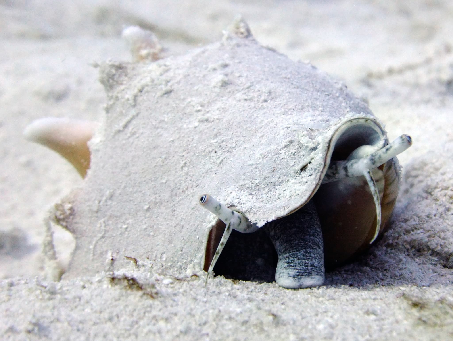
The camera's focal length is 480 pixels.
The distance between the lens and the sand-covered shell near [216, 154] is 19 centimeters.
